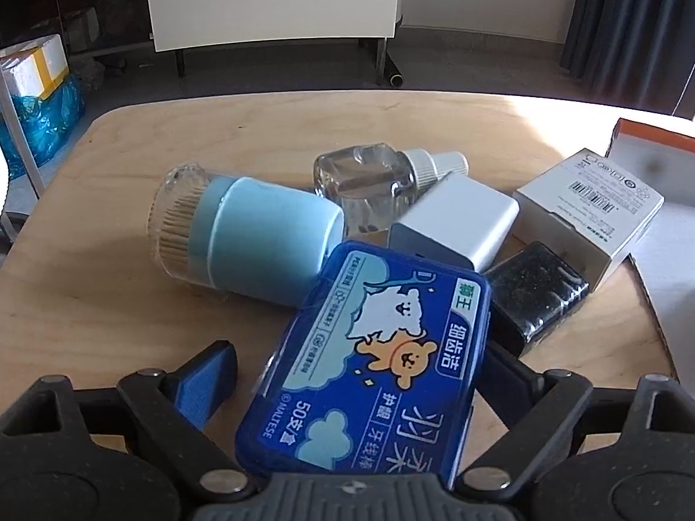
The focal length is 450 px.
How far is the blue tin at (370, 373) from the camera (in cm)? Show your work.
Physical size ~ 5.7 cm
Edges: (277, 350), (471, 400)
Apparent size = sqrt((471 - 277)**2 + (400 - 350)**2) = 200 px
Distance = focal length * physical size / apparent size = 450 * 5.7 / 200 = 12.8 cm
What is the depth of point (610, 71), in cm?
112.9
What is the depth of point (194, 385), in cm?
11.0
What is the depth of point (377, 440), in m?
0.107
